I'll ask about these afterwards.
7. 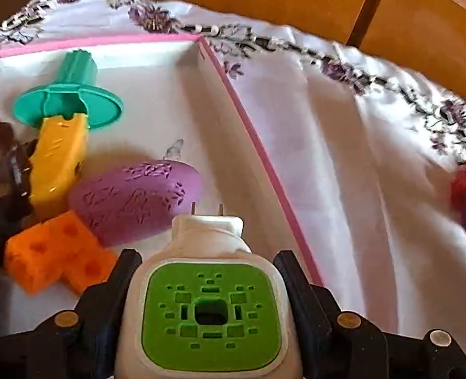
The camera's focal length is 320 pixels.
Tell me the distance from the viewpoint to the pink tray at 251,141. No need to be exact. 20 cm
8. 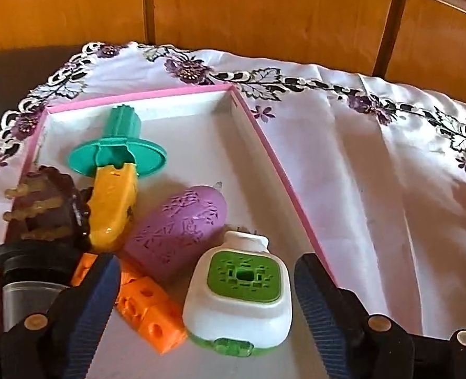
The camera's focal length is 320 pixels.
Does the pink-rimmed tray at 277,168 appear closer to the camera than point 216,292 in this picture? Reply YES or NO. NO
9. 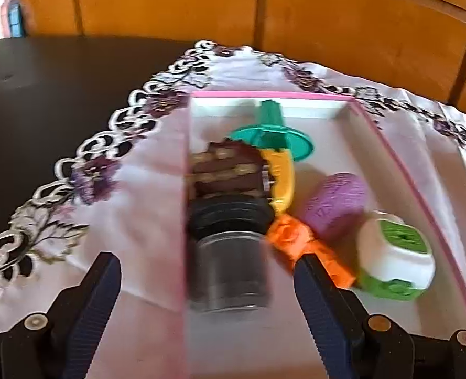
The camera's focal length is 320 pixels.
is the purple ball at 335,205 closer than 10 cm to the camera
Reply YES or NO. NO
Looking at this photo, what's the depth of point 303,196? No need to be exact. 27 cm
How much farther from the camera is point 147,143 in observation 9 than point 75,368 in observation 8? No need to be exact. 24 cm
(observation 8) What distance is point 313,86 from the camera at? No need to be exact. 38 cm
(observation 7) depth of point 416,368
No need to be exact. 6 cm
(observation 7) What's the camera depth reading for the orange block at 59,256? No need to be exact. 12 cm
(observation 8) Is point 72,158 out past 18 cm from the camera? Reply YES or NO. YES
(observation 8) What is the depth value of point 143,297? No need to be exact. 16 cm
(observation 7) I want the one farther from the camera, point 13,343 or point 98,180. point 98,180
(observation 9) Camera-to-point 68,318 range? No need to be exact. 7 cm
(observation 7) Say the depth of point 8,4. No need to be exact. 32 cm
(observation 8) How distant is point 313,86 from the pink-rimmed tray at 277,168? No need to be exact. 20 cm
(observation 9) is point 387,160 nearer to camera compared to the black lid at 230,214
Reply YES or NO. NO
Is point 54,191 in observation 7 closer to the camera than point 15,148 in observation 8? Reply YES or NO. YES
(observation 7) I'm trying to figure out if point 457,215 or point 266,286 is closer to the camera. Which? point 266,286
